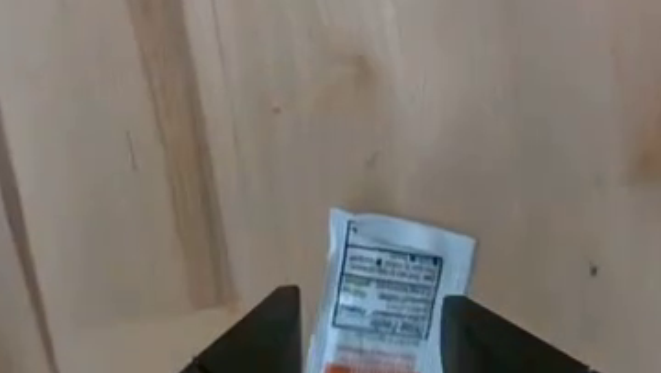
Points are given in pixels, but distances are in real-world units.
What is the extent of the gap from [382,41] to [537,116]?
0.037m

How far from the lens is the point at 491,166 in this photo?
131 millimetres

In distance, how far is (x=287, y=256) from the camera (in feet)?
0.435

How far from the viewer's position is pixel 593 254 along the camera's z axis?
0.432 feet

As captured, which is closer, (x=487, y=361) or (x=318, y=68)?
(x=487, y=361)

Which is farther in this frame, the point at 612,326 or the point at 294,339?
the point at 612,326

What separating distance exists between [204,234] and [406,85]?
0.181ft

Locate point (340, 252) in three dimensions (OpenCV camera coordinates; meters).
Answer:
(0.002, 0.015, 0.132)

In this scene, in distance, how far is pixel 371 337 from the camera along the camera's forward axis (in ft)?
0.437

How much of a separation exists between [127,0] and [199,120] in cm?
3.0

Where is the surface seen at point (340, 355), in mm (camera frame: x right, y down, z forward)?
(2, 38, 134)

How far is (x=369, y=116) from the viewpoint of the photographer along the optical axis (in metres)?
0.130

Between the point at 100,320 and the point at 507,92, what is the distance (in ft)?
0.343

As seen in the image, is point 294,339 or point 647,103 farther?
point 647,103

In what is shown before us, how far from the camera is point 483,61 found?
12.9 cm

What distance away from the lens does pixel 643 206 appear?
13.1 centimetres

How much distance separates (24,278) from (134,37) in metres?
0.060

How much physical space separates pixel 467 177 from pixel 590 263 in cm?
3.4

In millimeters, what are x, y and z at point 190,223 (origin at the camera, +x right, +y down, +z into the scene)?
(-31, 8, 132)

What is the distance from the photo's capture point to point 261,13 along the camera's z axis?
0.129 m

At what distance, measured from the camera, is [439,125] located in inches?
5.13
